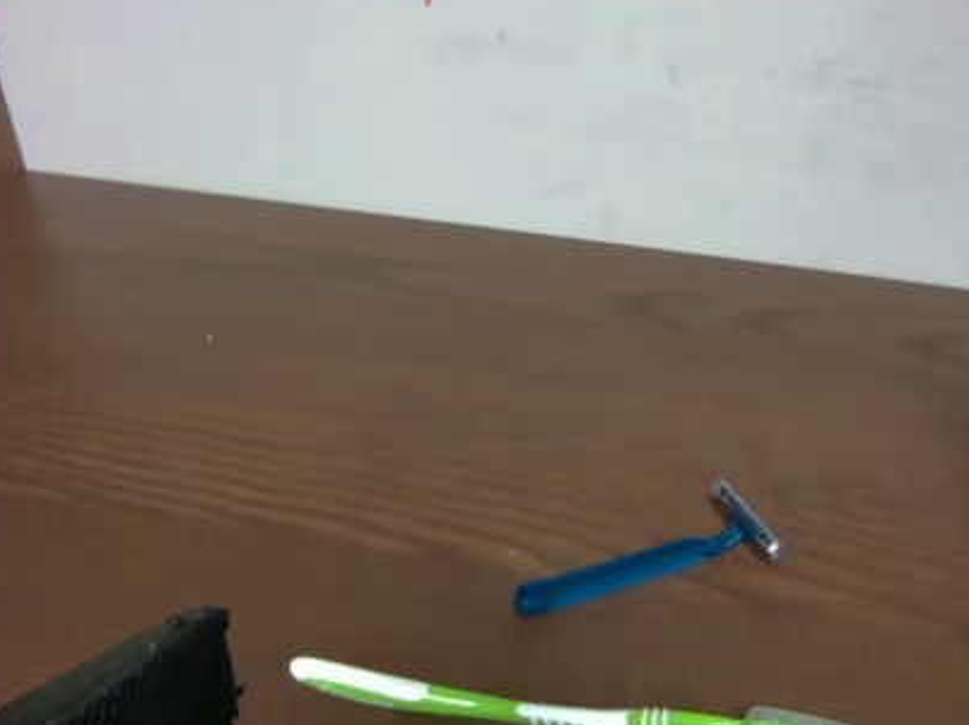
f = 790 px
Turn the image upside down: which of the blue razor @ (644, 562) or the green toothbrush @ (565, 714) would now appear lower?
The blue razor
If rows were numbered upward starting from the bottom edge, which of the green toothbrush @ (565, 714) or the blue razor @ (644, 562) would be in a higher-numbered row?
The blue razor
Would nudging the camera rightward bring the blue razor @ (644, 562) closer to the middle of the view?
Yes
